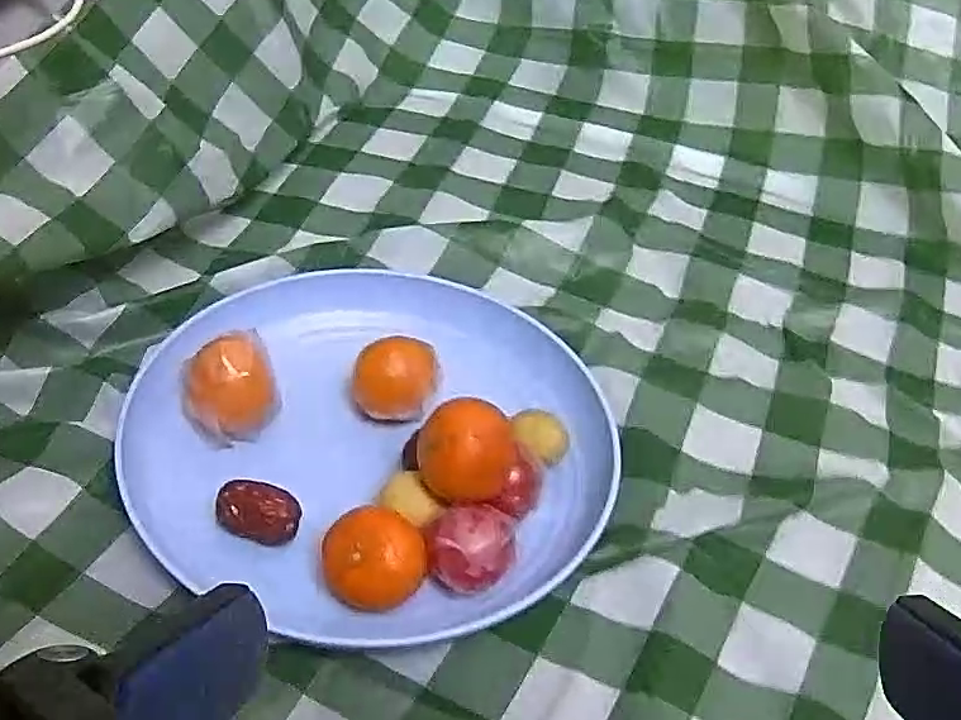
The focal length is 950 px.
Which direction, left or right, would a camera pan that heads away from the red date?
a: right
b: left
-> a
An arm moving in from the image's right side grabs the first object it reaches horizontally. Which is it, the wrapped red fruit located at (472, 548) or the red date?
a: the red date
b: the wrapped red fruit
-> b
